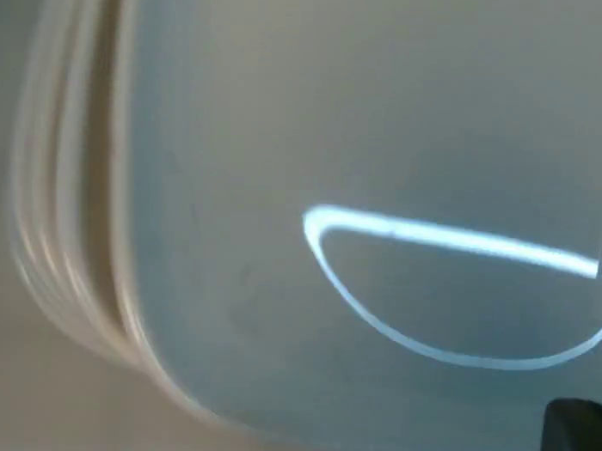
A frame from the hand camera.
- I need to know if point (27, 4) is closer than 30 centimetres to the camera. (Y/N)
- Y
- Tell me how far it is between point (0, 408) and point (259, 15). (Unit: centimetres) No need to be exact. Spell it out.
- eleven centimetres
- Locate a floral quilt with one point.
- not in view
